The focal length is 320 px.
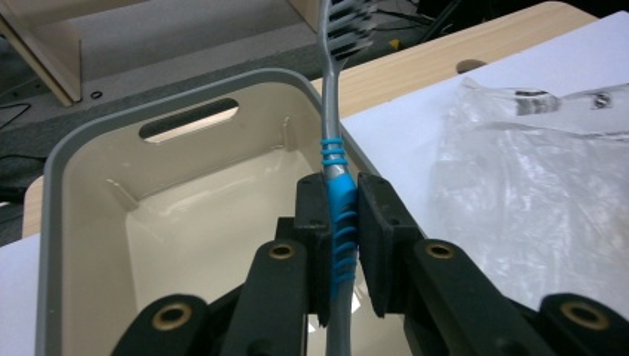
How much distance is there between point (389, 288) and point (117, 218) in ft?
0.901

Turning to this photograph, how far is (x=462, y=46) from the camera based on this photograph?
0.463 meters

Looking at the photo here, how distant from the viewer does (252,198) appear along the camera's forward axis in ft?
0.966

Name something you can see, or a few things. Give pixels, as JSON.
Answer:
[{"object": "grey toothbrush", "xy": [337, 190]}]

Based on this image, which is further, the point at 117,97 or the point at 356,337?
the point at 117,97

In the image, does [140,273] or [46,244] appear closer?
[46,244]

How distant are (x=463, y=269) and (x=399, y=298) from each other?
19mm

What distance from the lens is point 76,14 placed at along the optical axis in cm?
124.1

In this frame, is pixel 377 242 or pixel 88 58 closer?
pixel 377 242

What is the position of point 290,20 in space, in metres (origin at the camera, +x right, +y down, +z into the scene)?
(-0.143, -0.927, 1.876)

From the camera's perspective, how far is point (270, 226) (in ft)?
0.909

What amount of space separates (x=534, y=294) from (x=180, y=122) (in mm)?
324

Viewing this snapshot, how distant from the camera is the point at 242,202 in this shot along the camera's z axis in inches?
11.49

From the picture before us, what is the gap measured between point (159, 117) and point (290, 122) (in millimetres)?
110

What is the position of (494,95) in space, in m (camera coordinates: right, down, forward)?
(0.172, -0.079, 0.306)

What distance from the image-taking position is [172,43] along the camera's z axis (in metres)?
1.779

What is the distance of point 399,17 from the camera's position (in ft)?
5.485

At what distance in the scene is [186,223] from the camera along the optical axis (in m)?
0.283
